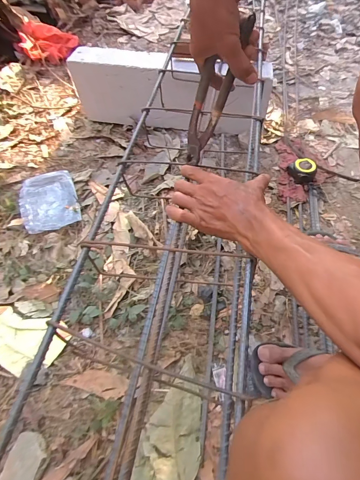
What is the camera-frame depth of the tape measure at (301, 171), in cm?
84.0
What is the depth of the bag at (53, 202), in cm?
76.8
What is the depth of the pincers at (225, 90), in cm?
42.7
